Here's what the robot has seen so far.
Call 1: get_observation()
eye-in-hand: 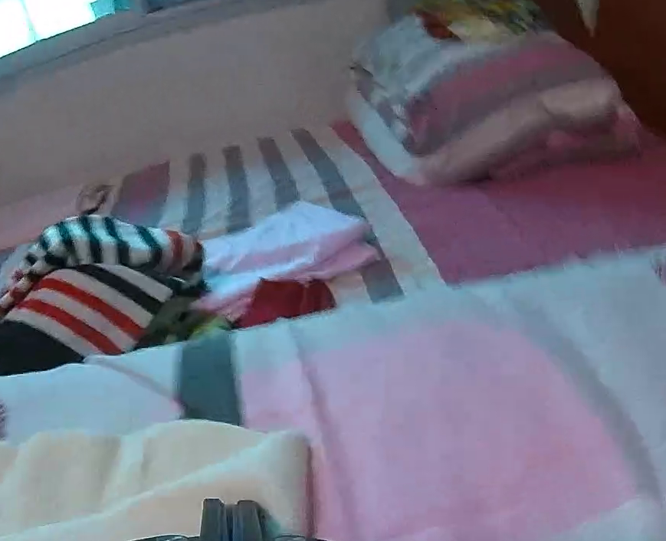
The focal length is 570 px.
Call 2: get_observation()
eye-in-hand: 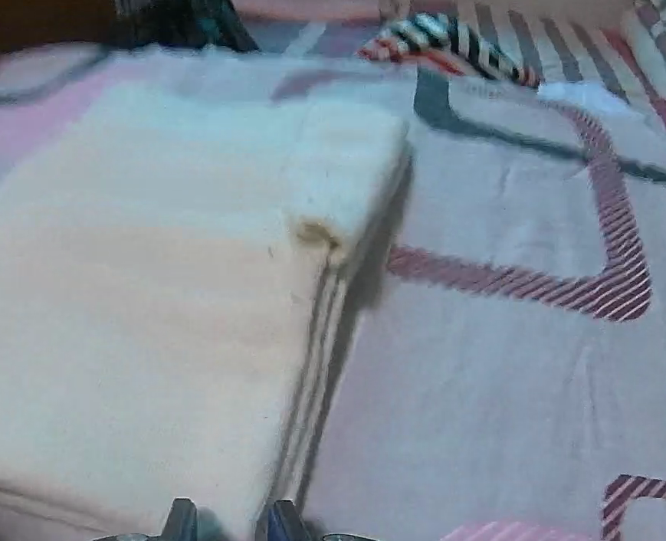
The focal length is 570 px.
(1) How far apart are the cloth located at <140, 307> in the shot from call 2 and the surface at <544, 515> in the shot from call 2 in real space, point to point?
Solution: About 15.3 cm.
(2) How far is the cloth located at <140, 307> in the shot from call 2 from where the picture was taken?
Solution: About 18.7 cm.
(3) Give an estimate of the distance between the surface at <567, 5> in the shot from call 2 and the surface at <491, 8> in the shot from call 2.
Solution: About 25.8 cm.
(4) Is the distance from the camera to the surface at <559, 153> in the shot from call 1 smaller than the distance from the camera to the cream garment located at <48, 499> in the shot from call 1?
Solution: No.
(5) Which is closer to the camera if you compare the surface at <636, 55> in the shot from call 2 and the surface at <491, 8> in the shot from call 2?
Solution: The surface at <636, 55> in the shot from call 2.
